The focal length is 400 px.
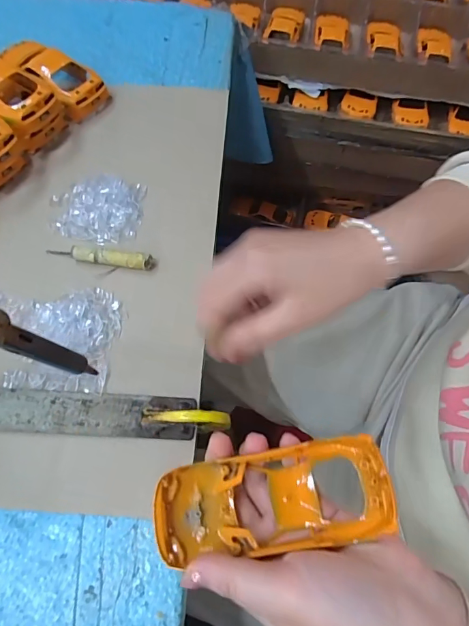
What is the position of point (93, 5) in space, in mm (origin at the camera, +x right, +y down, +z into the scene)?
(-174, -380, 498)

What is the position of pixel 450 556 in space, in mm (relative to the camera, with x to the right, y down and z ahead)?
(150, 169, 279)

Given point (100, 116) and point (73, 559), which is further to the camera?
point (100, 116)

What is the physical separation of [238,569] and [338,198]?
28.61 inches

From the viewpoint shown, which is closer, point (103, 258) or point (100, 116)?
point (103, 258)

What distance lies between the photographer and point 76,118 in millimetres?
409

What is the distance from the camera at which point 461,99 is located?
612 millimetres

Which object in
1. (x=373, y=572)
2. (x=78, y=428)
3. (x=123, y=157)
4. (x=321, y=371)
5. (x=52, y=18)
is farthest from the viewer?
(x=52, y=18)

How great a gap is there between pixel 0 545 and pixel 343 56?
26.86 inches

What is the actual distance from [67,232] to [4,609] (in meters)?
0.27

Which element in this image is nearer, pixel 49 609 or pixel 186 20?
pixel 49 609

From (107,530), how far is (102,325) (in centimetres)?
14.0

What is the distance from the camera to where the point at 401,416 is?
0.35m

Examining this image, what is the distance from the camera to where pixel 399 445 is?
0.33m

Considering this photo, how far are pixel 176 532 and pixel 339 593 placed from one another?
0.09 meters

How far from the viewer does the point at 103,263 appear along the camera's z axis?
336 millimetres

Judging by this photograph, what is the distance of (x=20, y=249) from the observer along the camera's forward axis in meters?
0.34

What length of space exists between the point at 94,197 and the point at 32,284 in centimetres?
9.4

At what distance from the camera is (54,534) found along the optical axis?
25.4cm

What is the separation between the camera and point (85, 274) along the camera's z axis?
334 millimetres

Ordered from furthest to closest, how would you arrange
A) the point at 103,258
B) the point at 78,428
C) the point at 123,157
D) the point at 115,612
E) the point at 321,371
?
the point at 321,371 > the point at 123,157 > the point at 103,258 > the point at 78,428 > the point at 115,612

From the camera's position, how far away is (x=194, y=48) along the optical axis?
0.46m

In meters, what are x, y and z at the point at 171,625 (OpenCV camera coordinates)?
(-0.037, 0.182, 0.234)
